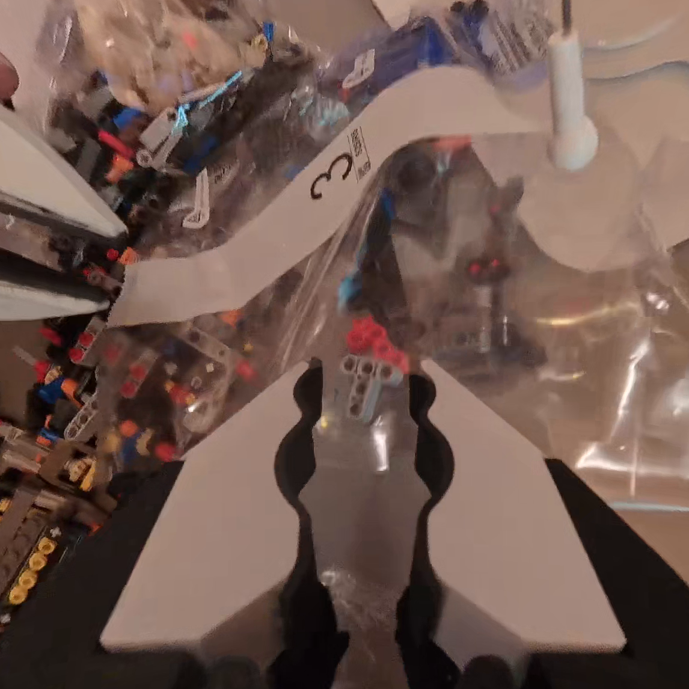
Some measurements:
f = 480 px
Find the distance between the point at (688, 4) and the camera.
roughly 21.5 cm
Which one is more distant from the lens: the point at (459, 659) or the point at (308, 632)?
the point at (308, 632)
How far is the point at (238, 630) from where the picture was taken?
roughly 6.1 cm
